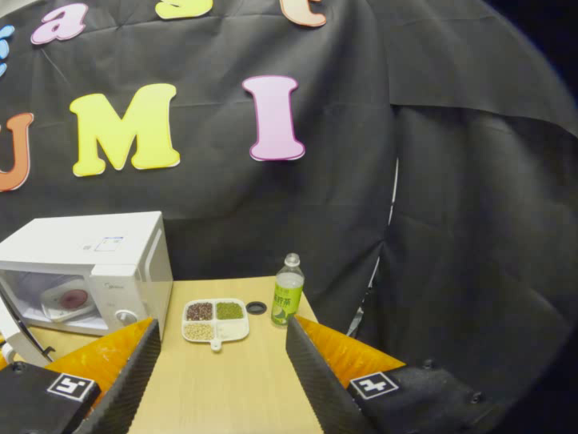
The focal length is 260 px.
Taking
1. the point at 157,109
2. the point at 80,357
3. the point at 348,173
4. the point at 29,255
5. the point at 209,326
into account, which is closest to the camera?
the point at 80,357

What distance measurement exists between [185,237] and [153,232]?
0.873 feet

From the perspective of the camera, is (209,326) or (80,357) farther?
(209,326)

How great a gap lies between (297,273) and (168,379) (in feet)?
1.164

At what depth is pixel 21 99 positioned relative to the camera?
403mm

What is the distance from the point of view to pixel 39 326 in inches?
14.05

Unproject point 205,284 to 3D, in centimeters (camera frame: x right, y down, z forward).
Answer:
(-23.4, 22.5, 69.2)

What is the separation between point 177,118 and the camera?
26.04 inches

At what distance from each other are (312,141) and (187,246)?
55.3cm

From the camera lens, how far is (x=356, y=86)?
0.752 m

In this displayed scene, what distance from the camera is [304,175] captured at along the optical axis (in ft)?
2.635

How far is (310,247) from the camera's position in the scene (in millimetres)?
888

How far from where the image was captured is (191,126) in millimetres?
679

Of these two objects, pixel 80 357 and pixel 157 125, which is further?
pixel 157 125

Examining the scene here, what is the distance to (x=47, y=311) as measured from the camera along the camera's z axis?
0.374m

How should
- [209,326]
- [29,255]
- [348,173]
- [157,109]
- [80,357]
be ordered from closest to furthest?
[80,357] → [29,255] → [209,326] → [157,109] → [348,173]

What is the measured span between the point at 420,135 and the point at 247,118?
55.3 cm

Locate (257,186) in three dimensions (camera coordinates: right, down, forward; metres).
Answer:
(-0.096, -0.107, 0.776)

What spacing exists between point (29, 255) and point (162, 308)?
334 millimetres

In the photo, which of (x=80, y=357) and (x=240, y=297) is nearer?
(x=80, y=357)

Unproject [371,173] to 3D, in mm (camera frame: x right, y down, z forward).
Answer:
(294, -167, 852)

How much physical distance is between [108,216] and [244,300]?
45.4 centimetres

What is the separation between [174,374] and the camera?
37.5 cm
